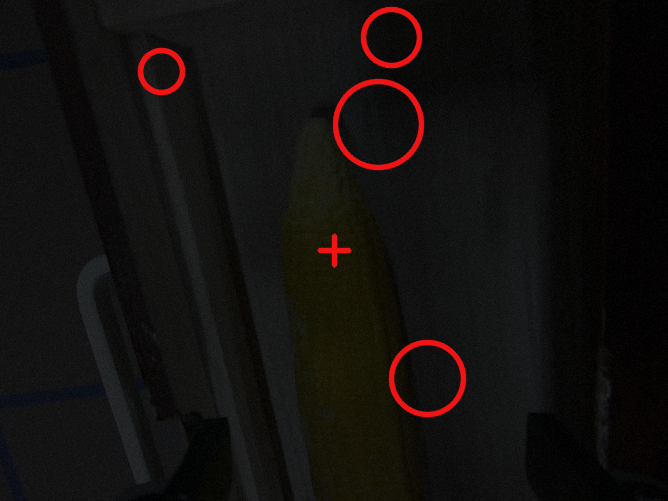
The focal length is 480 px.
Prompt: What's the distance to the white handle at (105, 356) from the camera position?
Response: 7.8 in

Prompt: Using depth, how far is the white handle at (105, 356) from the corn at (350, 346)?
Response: 4.0 in

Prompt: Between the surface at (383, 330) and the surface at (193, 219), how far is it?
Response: 3.4 in

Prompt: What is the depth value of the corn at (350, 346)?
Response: 7.3 in

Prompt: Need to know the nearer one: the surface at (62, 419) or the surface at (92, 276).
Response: the surface at (92, 276)

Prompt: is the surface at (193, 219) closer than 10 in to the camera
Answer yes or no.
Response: yes

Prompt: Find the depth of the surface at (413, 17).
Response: 7.9 in

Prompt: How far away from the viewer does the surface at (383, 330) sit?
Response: 7.5 in

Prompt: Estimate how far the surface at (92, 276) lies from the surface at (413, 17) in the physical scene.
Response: 6.5 in

